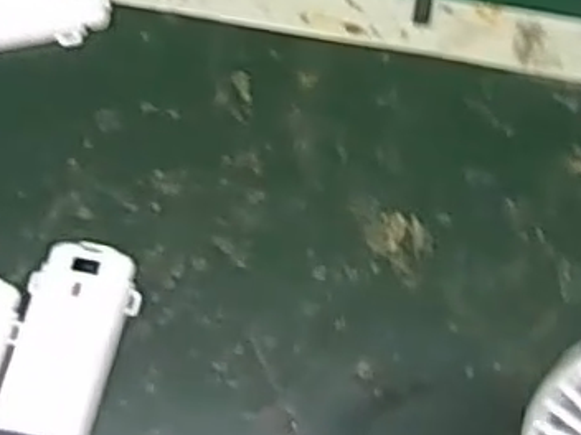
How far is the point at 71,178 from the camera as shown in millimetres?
497

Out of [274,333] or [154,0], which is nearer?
[274,333]

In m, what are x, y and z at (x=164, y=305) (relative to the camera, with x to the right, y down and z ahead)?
(-0.061, 0.043, 0.464)

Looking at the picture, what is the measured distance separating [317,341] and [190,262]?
0.08m

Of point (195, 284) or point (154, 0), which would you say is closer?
point (195, 284)

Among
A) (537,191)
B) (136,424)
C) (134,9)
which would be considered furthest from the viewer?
(134,9)

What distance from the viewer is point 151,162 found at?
49.8cm

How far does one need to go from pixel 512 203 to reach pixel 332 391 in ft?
0.45

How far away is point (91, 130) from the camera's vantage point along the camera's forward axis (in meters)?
0.51

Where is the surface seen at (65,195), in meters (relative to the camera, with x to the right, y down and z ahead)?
(-0.115, -0.011, 0.493)

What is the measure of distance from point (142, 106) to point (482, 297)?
0.21m

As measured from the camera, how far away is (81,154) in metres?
0.50

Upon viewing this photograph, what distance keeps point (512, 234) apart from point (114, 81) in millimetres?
228

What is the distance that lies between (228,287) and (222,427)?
0.228ft

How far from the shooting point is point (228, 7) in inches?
21.13

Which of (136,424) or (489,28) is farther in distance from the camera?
(489,28)

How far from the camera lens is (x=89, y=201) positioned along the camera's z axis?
491mm

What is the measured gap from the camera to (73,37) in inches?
20.78

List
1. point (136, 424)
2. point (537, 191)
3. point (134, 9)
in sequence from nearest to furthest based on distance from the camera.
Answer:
point (136, 424) → point (537, 191) → point (134, 9)

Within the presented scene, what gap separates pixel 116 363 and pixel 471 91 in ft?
0.78

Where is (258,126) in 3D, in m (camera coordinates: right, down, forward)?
(-0.017, -0.049, 0.505)

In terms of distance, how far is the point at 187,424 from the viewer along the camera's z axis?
440 mm

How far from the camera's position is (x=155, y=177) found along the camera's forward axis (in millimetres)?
495
